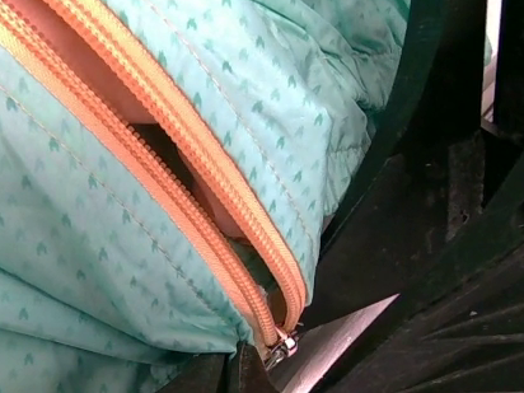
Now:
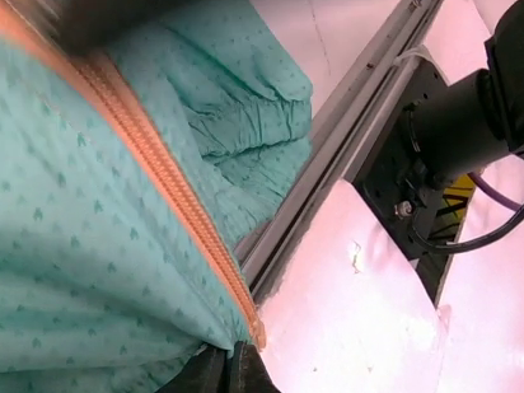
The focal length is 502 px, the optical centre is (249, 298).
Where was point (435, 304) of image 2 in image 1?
out of view
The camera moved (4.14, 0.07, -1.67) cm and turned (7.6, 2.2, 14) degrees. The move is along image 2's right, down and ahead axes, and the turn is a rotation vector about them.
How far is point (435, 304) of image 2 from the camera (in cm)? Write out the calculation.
Match in image 1: out of view, so can't triangulate
Depth by eye ≈ 35.8 cm
